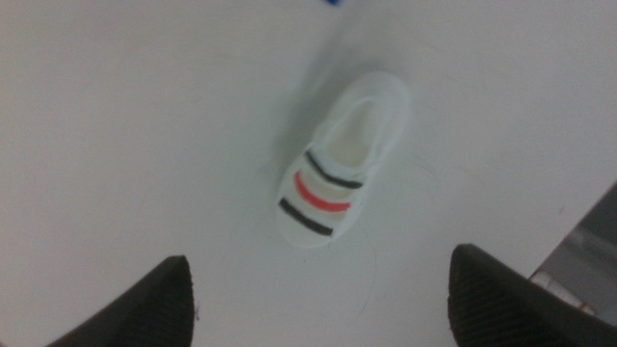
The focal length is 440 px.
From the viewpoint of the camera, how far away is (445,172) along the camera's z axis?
28.4 cm

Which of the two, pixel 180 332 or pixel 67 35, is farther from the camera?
pixel 67 35

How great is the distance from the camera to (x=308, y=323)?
1.089 ft

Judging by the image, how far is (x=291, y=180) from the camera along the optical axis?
0.279 metres

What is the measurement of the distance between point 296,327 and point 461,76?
216 mm

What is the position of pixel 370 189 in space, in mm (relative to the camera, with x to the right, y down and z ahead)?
(39, 9, 298)

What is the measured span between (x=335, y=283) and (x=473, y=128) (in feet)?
0.475

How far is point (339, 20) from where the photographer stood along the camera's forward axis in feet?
0.929

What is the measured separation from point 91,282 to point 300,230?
7.94 inches

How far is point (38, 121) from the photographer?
1.164 feet

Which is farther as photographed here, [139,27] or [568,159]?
[139,27]

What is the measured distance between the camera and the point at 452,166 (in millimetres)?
282

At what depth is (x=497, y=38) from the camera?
0.261 meters

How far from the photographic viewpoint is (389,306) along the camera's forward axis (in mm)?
312

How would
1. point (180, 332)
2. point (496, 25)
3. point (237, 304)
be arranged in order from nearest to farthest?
point (180, 332) → point (496, 25) → point (237, 304)

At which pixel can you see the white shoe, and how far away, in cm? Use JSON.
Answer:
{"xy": [337, 165], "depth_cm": 26.0}

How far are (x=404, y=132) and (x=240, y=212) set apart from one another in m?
0.134

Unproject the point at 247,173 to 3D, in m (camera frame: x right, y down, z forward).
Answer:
(-0.048, -0.001, 0.320)
